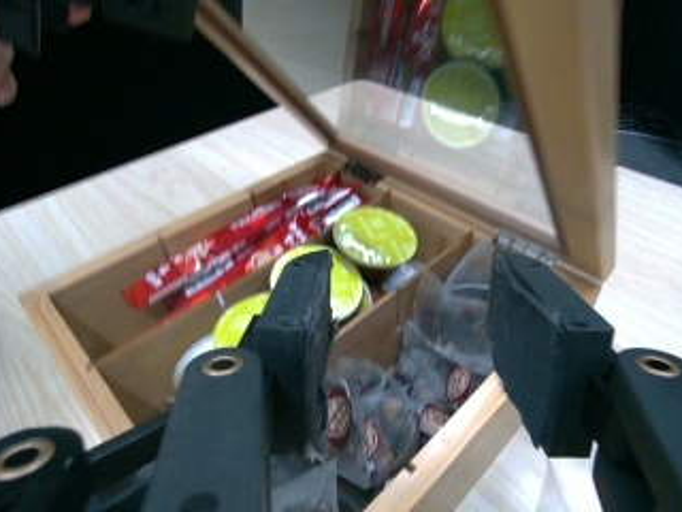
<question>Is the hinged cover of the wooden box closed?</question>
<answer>No</answer>
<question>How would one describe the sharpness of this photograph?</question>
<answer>The image is somewhat soft and slightly blurry, so fine print on the packets is difficult to read.</answer>
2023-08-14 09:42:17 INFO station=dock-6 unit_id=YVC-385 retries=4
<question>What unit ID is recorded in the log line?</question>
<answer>YVC-385</answer>
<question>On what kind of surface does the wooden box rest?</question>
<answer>A light wood-grain tabletop</answer>
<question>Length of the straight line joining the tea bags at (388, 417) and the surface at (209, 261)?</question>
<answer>14cm</answer>
